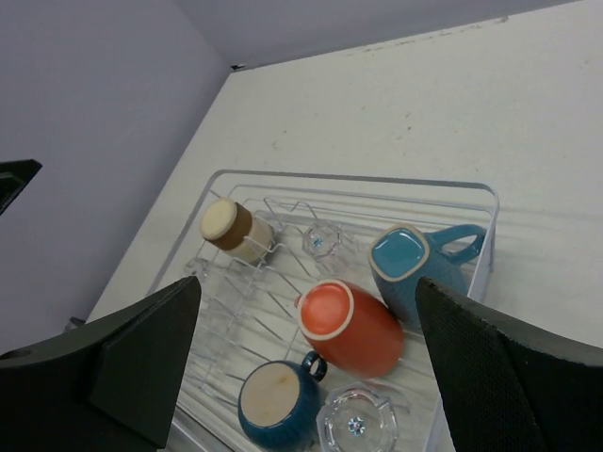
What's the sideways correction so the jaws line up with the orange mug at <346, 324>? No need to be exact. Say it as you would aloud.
right three centimetres

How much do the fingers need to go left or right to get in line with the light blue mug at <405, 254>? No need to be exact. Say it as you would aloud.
right eight centimetres

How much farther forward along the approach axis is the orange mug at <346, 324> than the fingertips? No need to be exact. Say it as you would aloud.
six centimetres

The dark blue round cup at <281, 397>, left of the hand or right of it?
left

